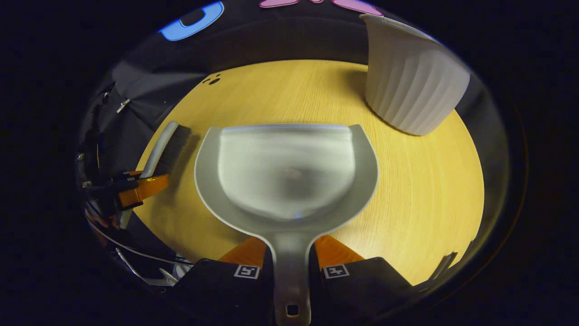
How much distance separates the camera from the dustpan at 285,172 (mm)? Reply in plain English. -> In camera coordinates, the dustpan at 285,172 has a depth of 172 mm.
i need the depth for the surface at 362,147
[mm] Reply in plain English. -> The surface at 362,147 sits 158 mm from the camera.
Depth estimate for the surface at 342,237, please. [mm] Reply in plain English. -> The distance from the camera to the surface at 342,237 comes out to 153 mm.
